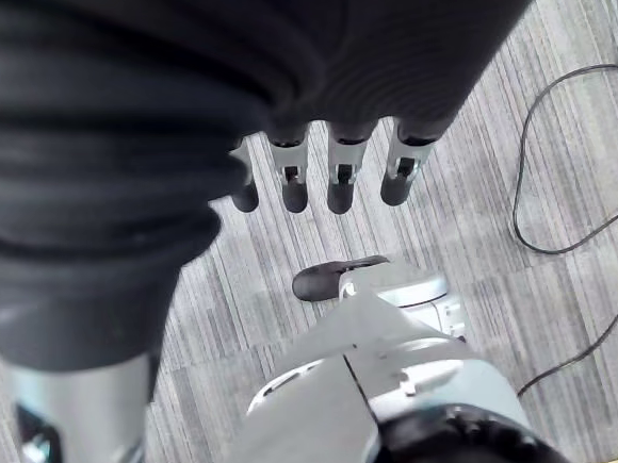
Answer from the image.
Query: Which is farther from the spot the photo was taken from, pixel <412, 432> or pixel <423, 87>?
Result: pixel <412, 432>
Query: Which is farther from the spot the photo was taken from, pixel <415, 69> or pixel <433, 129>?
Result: pixel <433, 129>
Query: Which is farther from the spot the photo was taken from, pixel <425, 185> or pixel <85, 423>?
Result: pixel <425, 185>
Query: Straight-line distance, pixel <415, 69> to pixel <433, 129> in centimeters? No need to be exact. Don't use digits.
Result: four centimetres
